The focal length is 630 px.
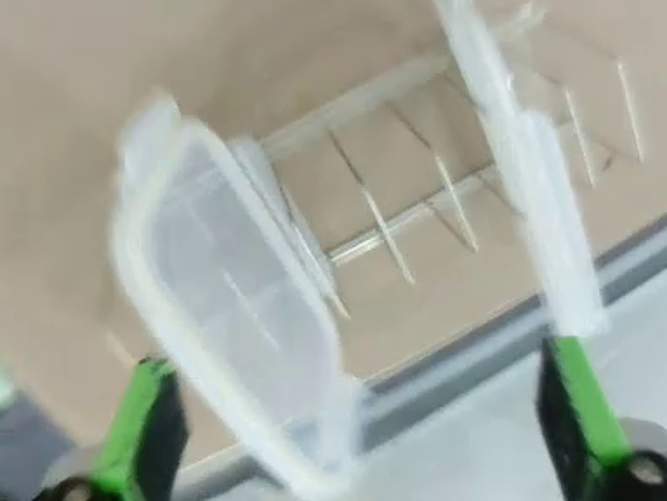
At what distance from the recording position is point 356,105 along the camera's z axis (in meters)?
0.373

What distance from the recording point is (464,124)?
0.389m

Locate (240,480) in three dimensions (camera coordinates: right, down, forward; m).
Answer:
(-0.291, 0.703, 1.834)

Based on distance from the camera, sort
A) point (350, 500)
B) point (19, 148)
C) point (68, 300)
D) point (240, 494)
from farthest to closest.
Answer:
1. point (240, 494)
2. point (350, 500)
3. point (68, 300)
4. point (19, 148)

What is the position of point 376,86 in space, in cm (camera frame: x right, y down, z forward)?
(2.5, -9.9, 37.0)

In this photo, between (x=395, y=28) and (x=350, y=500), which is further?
(x=350, y=500)

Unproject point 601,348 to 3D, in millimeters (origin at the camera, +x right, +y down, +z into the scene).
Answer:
(724, 273, 1594)

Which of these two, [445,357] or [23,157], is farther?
[445,357]

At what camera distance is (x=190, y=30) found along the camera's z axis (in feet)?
1.112

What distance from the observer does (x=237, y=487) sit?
6.085ft

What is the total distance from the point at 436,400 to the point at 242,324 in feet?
4.593

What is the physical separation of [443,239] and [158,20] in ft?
0.764

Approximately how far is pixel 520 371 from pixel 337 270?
4.576 ft

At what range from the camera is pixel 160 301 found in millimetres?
246

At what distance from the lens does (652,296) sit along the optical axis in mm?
1622

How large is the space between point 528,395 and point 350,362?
128.8 cm

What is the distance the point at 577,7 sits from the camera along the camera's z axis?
14.25 inches

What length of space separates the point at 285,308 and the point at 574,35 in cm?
26.5

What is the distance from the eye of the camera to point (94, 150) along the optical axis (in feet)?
1.185

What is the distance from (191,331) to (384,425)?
156.0 centimetres

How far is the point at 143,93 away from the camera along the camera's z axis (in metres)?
0.351

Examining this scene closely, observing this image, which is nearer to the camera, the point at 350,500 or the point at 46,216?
the point at 46,216

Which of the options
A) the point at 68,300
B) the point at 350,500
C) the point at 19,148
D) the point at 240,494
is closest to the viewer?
the point at 19,148
